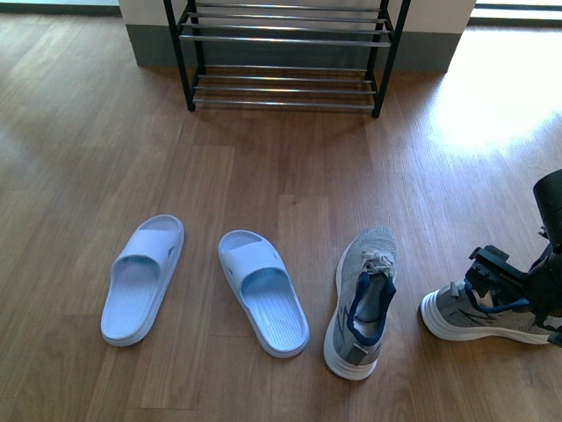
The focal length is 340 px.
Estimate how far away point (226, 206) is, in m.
0.72
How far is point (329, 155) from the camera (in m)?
0.83
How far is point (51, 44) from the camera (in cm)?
111.6
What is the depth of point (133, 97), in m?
0.97
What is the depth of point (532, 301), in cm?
38.7
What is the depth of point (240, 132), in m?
0.86
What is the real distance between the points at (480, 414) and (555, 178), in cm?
37.0
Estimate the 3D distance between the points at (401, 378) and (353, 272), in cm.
17.7
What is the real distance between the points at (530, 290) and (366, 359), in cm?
22.1
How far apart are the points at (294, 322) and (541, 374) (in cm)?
39.4
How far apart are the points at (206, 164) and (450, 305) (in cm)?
57.0
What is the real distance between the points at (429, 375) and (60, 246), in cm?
70.3
